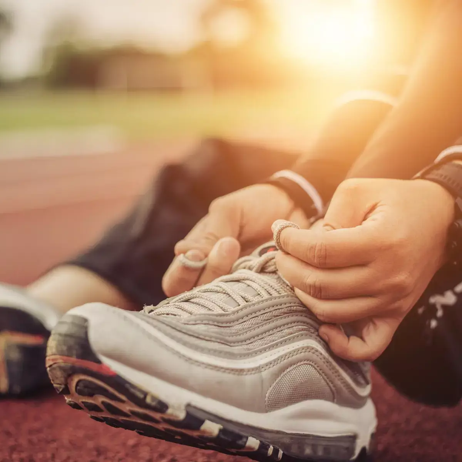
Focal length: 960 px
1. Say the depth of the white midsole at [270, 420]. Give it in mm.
about 737 mm
